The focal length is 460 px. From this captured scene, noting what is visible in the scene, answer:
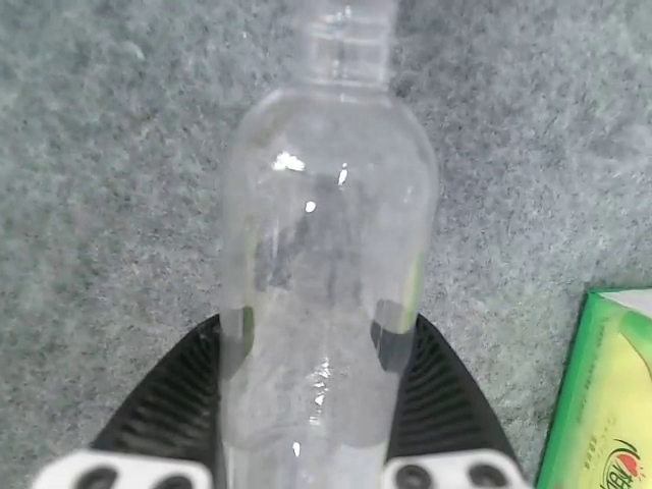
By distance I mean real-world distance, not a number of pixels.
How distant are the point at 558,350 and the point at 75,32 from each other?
0.741 ft

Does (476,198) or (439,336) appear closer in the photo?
(439,336)

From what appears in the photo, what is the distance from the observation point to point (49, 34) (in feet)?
0.430

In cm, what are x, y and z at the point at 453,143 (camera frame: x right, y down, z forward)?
(4.5, -3.9, 17.3)

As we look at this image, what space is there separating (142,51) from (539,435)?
23.4cm

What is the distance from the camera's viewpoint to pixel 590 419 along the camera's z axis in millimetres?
202

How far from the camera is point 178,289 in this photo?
160 millimetres

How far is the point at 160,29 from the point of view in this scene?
0.138 meters

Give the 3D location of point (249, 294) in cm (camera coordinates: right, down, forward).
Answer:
(-2.8, 1.6, 15.2)

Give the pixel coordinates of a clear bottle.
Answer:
[326, 203]

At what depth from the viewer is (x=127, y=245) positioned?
0.152 meters

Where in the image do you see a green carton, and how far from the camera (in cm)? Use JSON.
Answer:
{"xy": [601, 397], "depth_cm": 19.6}

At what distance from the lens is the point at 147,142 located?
0.477 ft

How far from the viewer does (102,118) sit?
0.460 ft

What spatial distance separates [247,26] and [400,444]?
0.127 meters

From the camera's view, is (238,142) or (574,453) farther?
(574,453)

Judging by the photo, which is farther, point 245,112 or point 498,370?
point 498,370

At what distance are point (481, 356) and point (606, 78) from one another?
125mm

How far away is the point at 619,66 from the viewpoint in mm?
184
